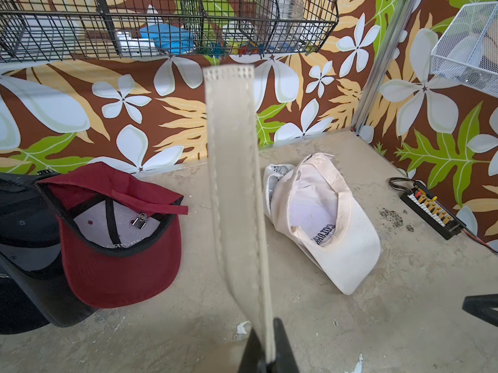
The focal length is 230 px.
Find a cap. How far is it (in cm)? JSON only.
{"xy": [133, 218], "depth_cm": 46.8}
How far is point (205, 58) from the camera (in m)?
0.489
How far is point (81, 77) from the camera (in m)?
0.416
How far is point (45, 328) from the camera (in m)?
0.335
